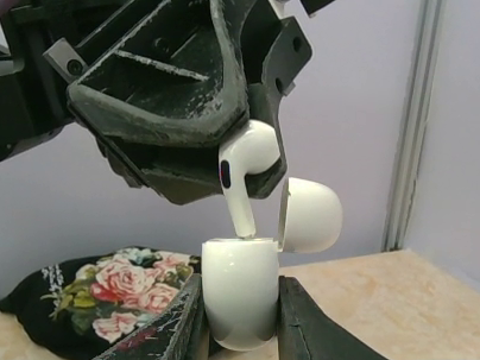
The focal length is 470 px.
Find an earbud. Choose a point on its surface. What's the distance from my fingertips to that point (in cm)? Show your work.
Where the fingertips would meet: at (249, 285), depth ≈ 14.9 cm
Earbud: at (250, 152), depth ≈ 12.6 cm
Forward = object depth - fingertip depth = 12.6 - 14.9 = -2.3 cm
Right of the fingertips ≈ 0.1 cm
Down from the fingertips ≈ -3.9 cm
Distance = sqrt(forward^2 + right^2 + down^2) = sqrt((-2.3)^2 + 0.1^2 + (-3.9)^2) = 4.5 cm
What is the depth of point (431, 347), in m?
0.606
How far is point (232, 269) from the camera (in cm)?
11.5
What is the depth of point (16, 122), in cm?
25.9
